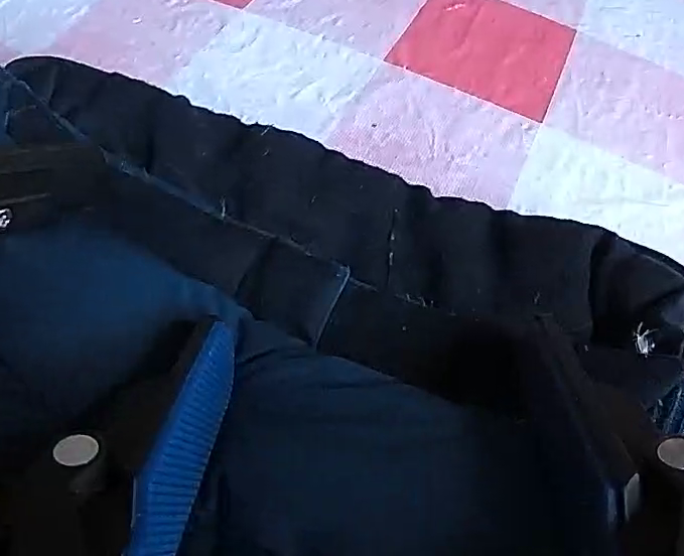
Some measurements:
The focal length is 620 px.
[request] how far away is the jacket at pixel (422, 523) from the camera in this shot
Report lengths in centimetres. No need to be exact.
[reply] 11 cm
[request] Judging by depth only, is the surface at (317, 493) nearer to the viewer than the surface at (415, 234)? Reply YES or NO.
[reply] YES
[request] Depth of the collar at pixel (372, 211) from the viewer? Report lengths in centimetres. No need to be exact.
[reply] 16 cm
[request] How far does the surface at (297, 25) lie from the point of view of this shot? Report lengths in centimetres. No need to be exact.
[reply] 21 cm
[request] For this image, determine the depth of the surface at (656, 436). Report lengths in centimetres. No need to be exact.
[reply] 8 cm
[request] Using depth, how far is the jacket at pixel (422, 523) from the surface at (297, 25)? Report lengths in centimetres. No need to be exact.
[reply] 17 cm
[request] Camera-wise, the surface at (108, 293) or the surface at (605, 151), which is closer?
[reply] the surface at (108, 293)
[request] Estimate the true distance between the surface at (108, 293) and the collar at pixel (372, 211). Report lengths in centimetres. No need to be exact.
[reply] 7 cm
